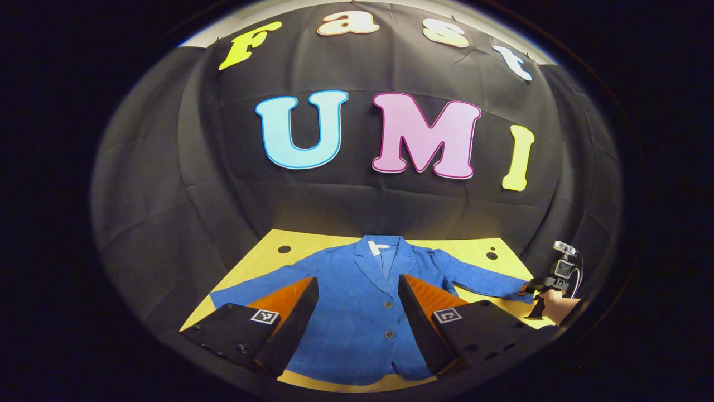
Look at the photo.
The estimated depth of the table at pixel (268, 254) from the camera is 60.3 centimetres.
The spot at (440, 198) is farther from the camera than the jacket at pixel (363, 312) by 23.9 centimetres.
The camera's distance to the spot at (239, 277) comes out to 46.8 centimetres.
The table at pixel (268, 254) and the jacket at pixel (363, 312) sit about 43.5 centimetres from each other.
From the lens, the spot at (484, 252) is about 59.1 centimetres away.
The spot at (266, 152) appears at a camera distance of 57.1 centimetres.
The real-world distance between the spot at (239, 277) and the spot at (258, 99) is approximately 72.9 centimetres.
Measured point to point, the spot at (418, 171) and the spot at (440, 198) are 14.9 centimetres apart.
